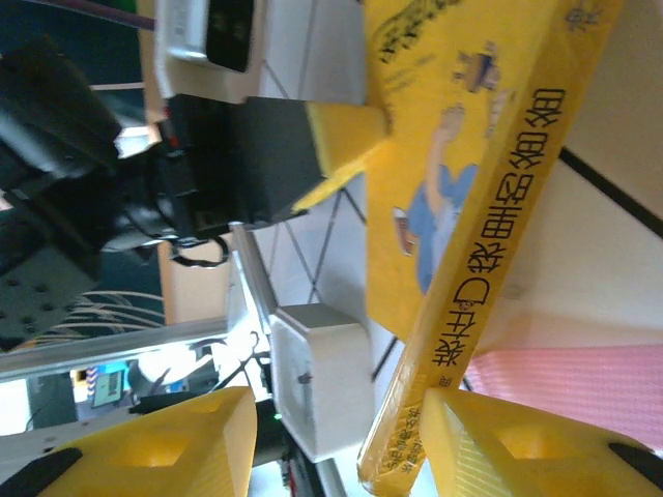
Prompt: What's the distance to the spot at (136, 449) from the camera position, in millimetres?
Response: Roughly 69 millimetres.

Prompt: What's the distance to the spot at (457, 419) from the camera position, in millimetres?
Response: Roughly 71 millimetres.

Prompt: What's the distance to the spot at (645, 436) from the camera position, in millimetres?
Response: Roughly 111 millimetres.

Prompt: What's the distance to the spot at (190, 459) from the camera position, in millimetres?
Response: Roughly 61 millimetres.

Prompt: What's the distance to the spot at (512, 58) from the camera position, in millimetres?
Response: Roughly 123 millimetres.

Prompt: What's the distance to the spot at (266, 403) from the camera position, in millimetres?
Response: Roughly 436 millimetres.

